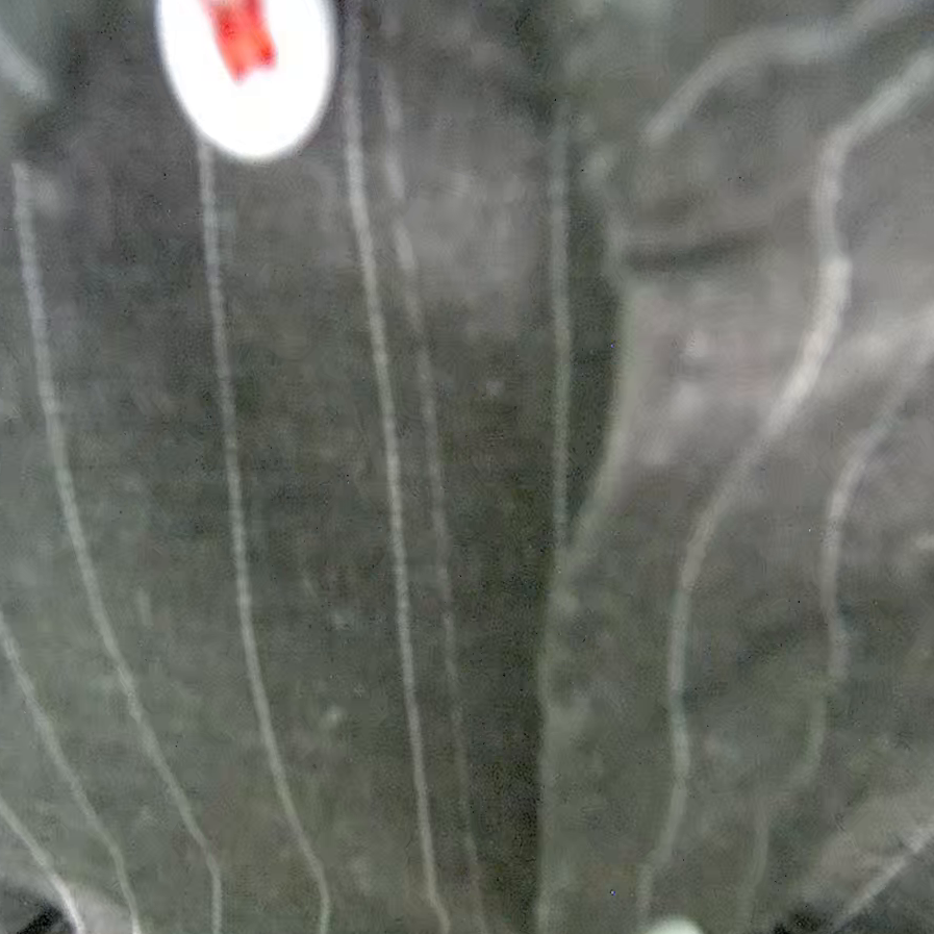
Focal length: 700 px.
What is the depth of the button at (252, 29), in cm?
4.7
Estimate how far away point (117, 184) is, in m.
0.05
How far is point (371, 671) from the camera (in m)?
0.07
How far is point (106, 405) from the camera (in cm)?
6.1
